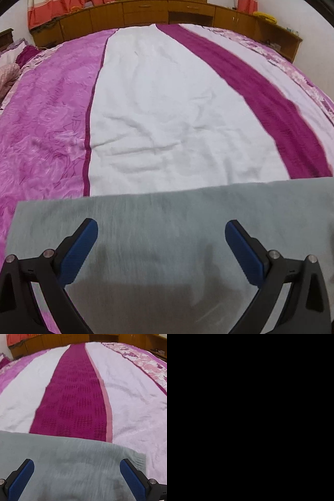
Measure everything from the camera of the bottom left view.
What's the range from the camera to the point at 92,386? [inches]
11.5 inches
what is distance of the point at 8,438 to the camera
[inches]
8.0 inches
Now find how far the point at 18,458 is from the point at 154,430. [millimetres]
279 millimetres
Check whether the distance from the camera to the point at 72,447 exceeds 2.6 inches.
Yes
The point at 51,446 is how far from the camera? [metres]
0.169 metres
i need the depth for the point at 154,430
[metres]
0.174 metres
